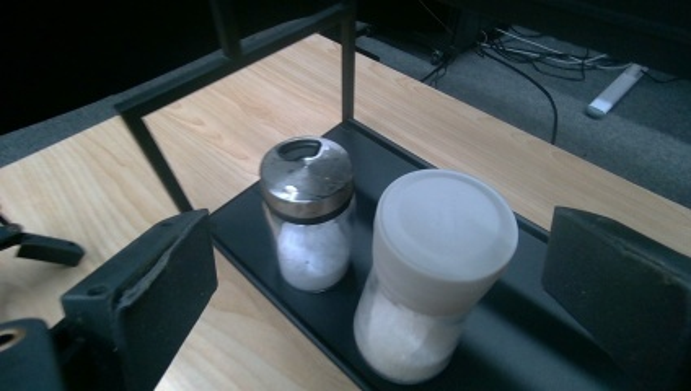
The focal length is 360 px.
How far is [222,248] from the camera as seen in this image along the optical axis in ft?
0.930

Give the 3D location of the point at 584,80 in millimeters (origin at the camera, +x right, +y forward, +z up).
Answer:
(1195, 1759, 577)

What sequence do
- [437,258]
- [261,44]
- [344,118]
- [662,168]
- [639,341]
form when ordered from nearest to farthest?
1. [639,341]
2. [437,258]
3. [261,44]
4. [344,118]
5. [662,168]

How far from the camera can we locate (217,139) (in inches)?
15.11

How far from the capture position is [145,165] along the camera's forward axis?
35.7 centimetres

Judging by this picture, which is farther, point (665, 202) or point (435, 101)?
point (435, 101)

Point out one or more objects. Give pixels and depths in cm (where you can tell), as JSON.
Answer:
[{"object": "steel-topped glass shaker", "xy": [307, 214]}, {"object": "white-capped jar", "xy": [437, 269], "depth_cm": 12.6}]

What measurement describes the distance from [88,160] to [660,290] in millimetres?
439

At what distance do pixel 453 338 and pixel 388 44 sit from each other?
2033 millimetres

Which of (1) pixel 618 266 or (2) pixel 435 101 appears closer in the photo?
(1) pixel 618 266

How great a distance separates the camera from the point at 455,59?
187.9cm

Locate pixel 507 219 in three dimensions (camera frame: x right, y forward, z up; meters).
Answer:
(0.063, 0.138, -0.009)

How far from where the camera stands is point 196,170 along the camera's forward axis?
354 millimetres

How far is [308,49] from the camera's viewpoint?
51.0 cm

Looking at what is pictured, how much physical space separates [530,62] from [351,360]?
81.80 inches

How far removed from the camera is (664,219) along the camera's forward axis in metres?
0.323

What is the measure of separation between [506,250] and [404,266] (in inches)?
1.48

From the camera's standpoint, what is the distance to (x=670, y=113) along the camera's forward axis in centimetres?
159.0
